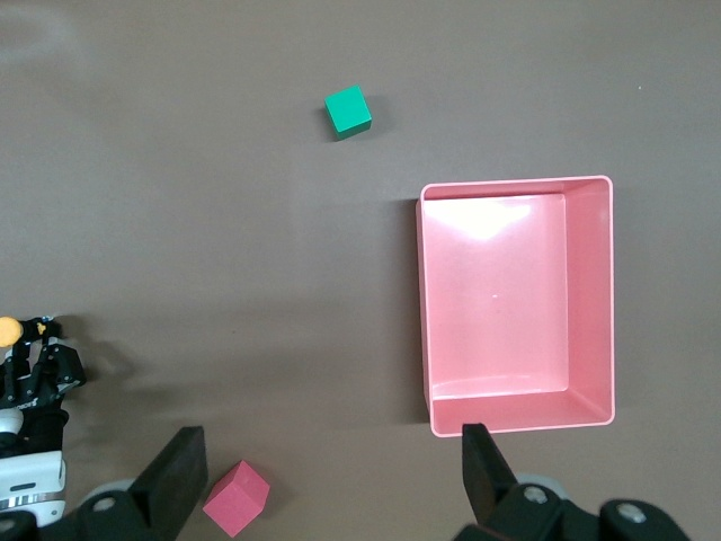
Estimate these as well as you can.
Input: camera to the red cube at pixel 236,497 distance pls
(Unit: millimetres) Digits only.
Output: 597
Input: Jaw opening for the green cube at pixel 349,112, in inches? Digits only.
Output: 2.1
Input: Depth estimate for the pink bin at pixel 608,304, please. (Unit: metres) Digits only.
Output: 0.572
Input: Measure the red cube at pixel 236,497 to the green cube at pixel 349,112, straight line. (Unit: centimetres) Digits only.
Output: 54.5
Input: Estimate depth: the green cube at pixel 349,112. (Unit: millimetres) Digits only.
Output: 572
